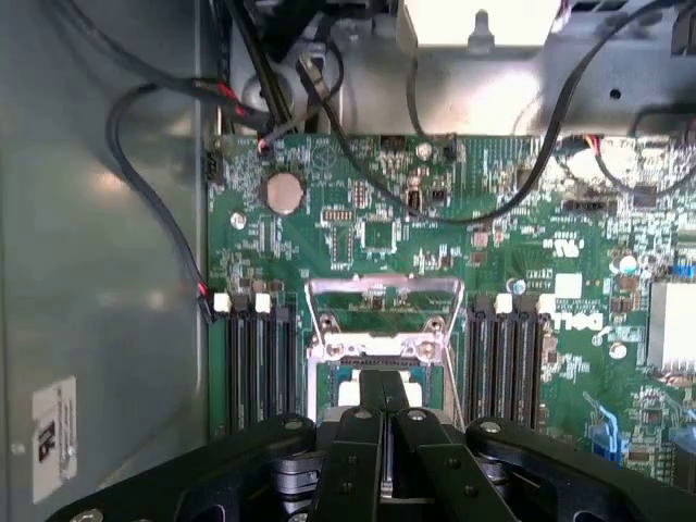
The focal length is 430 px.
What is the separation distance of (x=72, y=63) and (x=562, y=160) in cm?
20.6

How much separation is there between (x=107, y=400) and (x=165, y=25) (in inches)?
6.02

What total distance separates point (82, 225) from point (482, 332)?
0.178 metres

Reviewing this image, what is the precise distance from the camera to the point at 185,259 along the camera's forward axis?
20.1 cm

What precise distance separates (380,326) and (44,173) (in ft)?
0.513

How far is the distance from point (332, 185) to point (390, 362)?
95 mm

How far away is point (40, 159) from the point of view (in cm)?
11.2

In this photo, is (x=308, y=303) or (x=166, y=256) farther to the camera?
(x=308, y=303)

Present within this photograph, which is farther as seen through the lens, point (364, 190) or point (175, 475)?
point (364, 190)

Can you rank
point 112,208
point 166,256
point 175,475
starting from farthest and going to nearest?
point 166,256, point 112,208, point 175,475

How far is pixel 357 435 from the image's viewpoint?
0.098m

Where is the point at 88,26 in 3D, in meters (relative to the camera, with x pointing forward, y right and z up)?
(0.111, -0.068, 0.063)

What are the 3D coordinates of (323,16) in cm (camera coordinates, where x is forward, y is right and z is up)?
(21.8, -1.2, 12.8)

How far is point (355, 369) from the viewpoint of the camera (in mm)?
218

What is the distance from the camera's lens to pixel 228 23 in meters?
0.227

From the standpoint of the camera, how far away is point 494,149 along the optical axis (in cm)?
21.3

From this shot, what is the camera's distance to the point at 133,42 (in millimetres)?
157

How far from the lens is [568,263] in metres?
0.214

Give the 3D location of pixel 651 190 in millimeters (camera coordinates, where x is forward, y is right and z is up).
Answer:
(209, 151, 37)

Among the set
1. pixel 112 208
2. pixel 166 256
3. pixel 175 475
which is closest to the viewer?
pixel 175 475

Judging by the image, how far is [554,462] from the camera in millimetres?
87

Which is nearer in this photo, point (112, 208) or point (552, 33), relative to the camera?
point (112, 208)

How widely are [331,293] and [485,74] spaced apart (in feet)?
0.462
